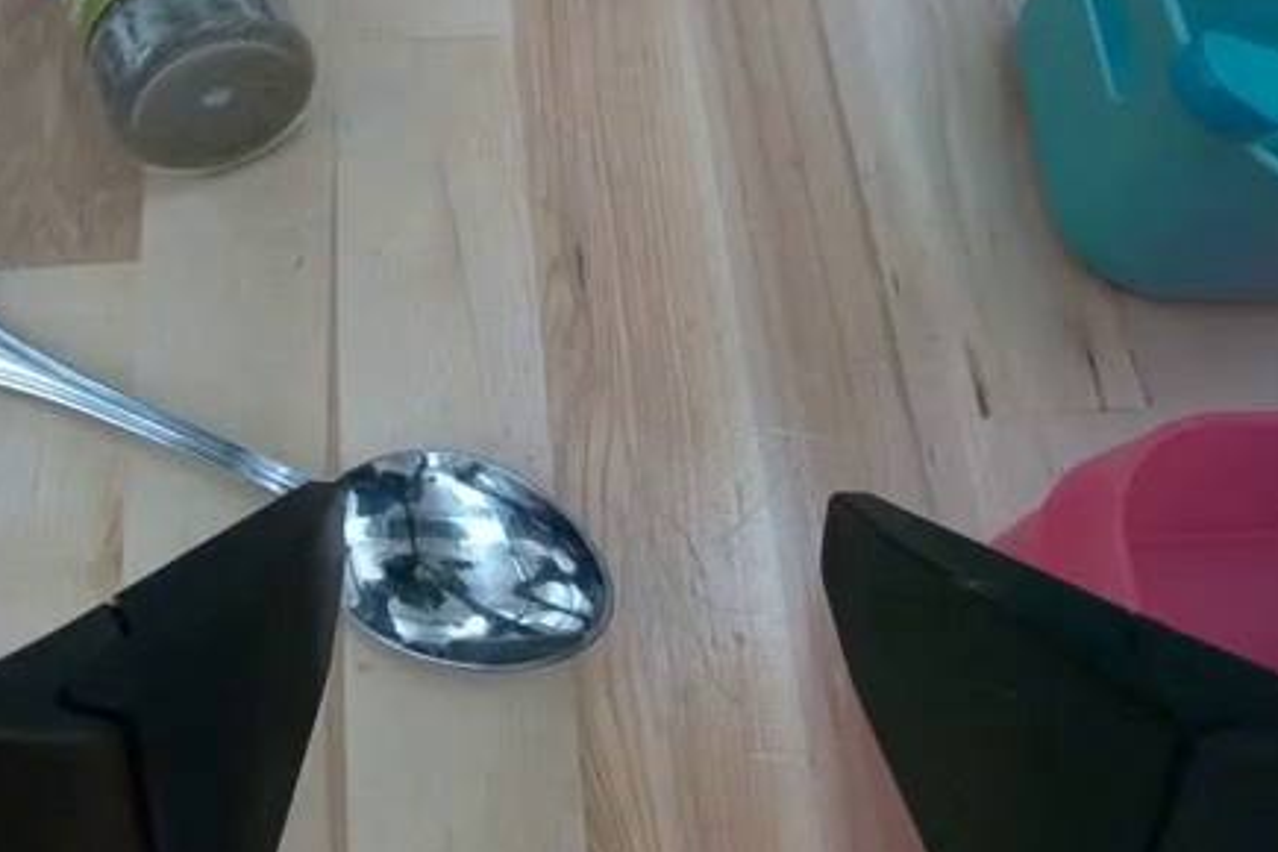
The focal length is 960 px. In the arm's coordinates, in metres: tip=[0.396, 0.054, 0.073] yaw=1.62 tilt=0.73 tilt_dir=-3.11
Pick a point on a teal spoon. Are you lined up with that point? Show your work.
Teal spoon: pixel (1247, 83)
Going straight down, the gripper lands at: (553, 602)
Offset right in the picture ≈ 0.110 m
Offset up in the picture ≈ 0.075 m
Picture right, in the arm's axes = (cos(yaw), sin(yaw)) = (cos(1.62), sin(1.62)) = (-0.049, 0.999)
Picture up, in the arm's axes = (-sin(yaw), cos(yaw)) = (-0.999, -0.049)
Move = offset right × picture right + offset up × picture up = 0.110 × (-0.049, 0.999) + 0.075 × (-0.999, -0.049) = (-0.080, 0.106) m
New position = tip + move = (0.396, 0.054) + (-0.080, 0.106) = (0.316, 0.160) m
Distance to move = √((-0.080)² + 0.106²) = 0.133 m
Lined up (within 0.02 m)? 0.133 ≥ 0.02, so no
